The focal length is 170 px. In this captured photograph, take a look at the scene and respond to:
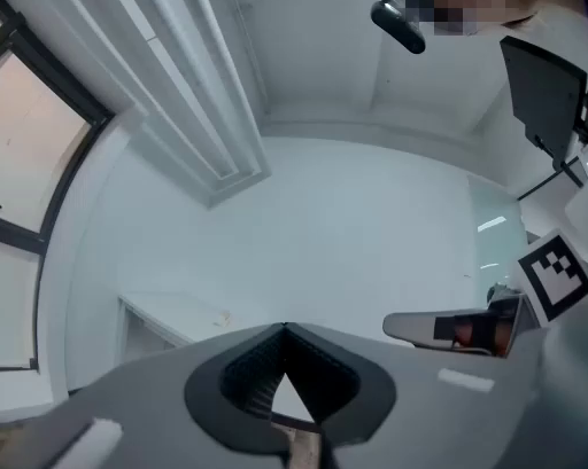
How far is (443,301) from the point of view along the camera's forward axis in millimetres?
1012

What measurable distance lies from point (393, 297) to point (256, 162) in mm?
1642

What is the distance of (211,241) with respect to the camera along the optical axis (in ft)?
4.63

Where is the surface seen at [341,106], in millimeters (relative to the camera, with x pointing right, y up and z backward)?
(591, 1589, -1842)

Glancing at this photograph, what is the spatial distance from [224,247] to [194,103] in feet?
3.59

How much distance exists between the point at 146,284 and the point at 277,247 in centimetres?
99.3

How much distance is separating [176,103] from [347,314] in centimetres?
183.4

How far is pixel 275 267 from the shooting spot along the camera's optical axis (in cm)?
127.1

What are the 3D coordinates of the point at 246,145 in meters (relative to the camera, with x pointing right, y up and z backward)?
(-0.391, 0.750, -1.331)

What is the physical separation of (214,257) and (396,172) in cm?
174.9

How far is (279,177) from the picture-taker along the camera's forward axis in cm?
152.1

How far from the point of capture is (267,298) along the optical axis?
3.958ft

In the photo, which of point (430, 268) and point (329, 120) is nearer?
point (430, 268)

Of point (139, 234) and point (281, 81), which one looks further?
point (281, 81)

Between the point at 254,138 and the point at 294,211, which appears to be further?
the point at 294,211

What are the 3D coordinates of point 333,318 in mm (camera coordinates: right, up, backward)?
(276, -576, -1103)

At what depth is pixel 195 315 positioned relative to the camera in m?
0.92

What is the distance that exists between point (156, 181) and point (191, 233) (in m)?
0.54

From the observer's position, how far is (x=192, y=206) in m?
1.31

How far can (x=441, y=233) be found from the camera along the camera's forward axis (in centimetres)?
116.8

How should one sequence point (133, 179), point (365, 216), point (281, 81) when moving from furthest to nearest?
point (281, 81), point (365, 216), point (133, 179)

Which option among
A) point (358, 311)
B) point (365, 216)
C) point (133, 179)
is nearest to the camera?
point (133, 179)

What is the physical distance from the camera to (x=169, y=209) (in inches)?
42.41
